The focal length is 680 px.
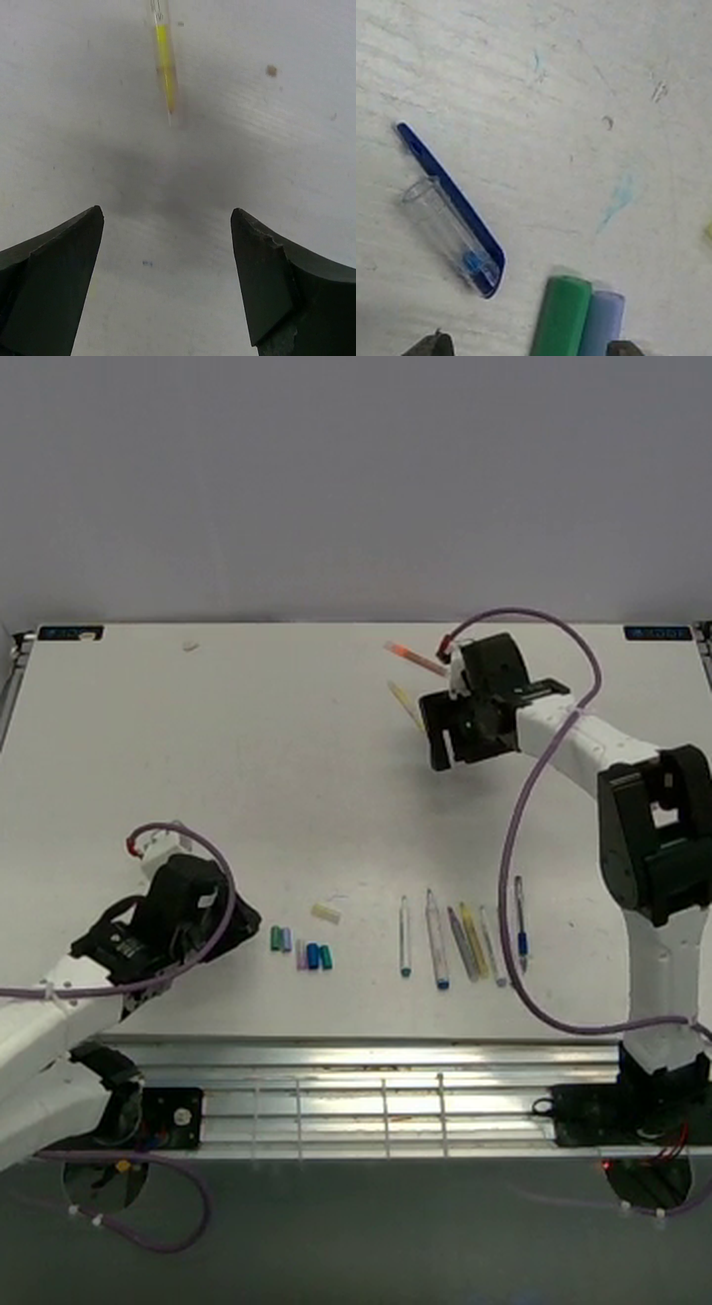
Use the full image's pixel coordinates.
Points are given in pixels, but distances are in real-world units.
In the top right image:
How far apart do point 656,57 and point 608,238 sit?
0.182 ft

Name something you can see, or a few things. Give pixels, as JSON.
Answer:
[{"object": "lavender plastic cap", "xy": [599, 343]}]

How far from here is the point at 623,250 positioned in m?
0.209

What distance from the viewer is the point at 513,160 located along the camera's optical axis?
0.624ft

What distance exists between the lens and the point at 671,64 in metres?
0.210

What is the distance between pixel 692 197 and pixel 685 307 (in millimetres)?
37

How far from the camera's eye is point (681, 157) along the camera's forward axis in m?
0.215

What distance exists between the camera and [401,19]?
0.569ft

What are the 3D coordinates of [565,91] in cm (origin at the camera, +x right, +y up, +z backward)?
(0.9, 2.4, -19.5)

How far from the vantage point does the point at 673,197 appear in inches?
8.48

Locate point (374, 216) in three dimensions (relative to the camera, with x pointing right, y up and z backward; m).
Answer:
(-0.041, -0.010, -0.174)

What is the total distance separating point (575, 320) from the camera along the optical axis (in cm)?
19.3

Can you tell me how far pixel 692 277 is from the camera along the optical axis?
8.75 inches

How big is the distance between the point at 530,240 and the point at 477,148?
3.1cm

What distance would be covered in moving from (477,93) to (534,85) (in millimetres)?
17
